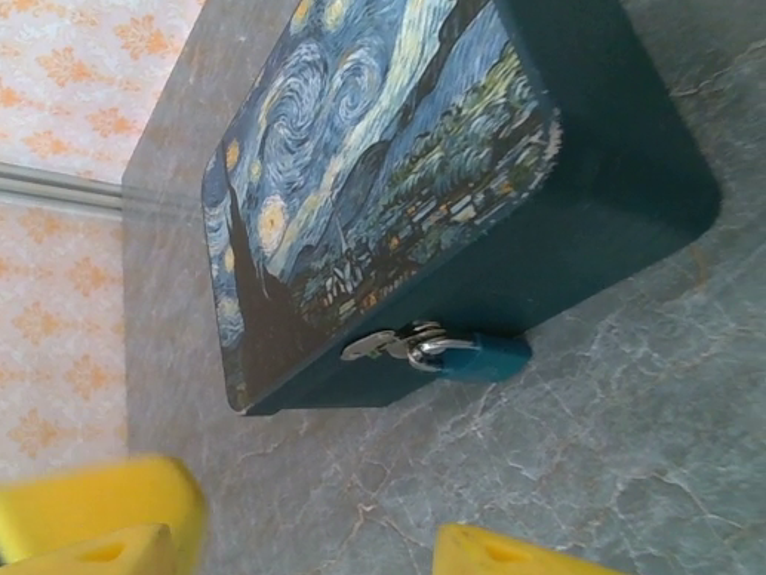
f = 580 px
does the gripper need to shift left to line up with the clasp at <381, 343>
A) Yes
B) No
Answer: B) No
Tell me the up/down offset of the box at <414, 147> relative to the end effector's line of sight in the wrist image.
A) up by 5 centimeters
B) down by 5 centimeters
Answer: A) up by 5 centimeters
How close are the fingertips to the padlock at <458, 350>, distance-wise?
A) 3 centimeters
B) 6 centimeters
C) 12 centimeters
Answer: C) 12 centimeters
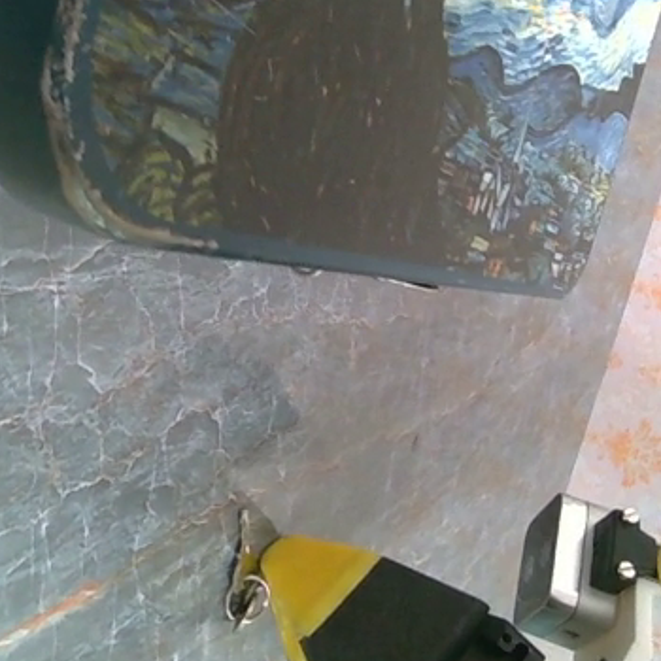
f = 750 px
does the gripper need to shift left to line up with the dark blue painted box at <405, 25>
A) Yes
B) No
Answer: B) No
Tell me the up/down offset of the small silvery key at <246, 569> relative to the end effector's line of sight in the wrist image.
A) up by 13 centimeters
B) down by 13 centimeters
Answer: B) down by 13 centimeters
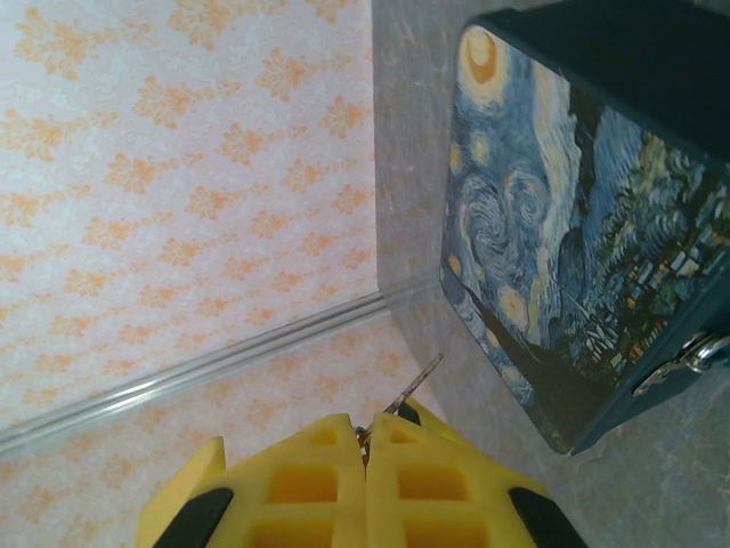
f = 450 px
does the gripper need to shift left to line up with the silvery clasp at <684, 357>
A) Yes
B) No
Answer: B) No
Tell me the up/down offset of the dark blue swirly-patterned box at <582, 228> relative to the end effector's line of sight in the wrist image.
Answer: Up by 2 centimeters.
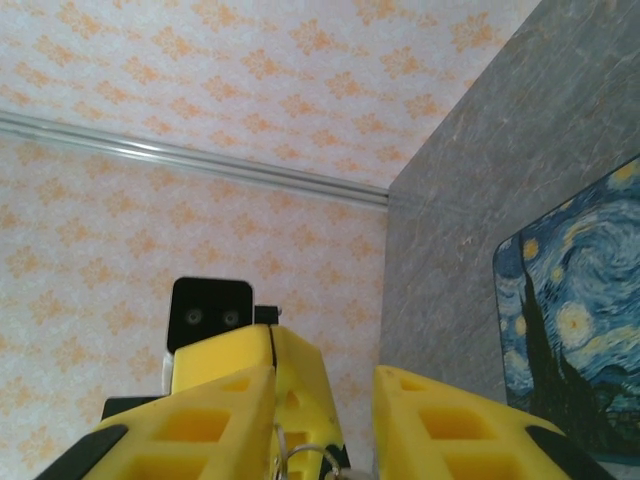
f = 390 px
does the gripper need to shift left to line up with the box at <575, 319>
A) Yes
B) No
Answer: B) No
